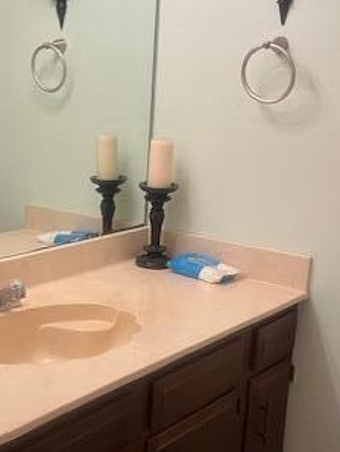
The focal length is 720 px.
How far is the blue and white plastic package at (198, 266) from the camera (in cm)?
221.3
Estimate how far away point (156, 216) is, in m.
2.304
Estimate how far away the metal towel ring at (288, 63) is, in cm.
202.7
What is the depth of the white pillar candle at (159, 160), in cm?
224.6
